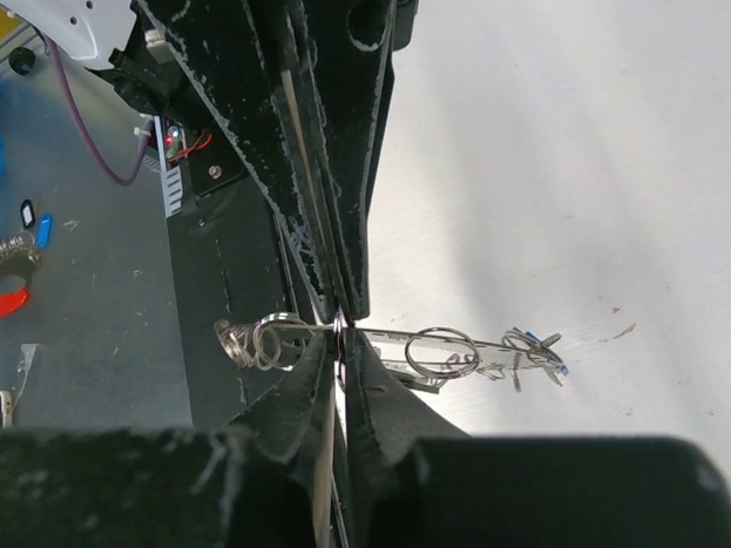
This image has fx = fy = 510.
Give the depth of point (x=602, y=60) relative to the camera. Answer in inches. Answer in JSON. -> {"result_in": 16.1}
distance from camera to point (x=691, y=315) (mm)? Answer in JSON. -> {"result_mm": 351}
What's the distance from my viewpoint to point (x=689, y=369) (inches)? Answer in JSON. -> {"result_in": 13.6}
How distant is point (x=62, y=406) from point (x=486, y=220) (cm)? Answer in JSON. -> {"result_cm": 51.5}
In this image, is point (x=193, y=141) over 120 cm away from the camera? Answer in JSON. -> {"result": false}
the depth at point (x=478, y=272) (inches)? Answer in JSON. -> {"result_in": 16.3}
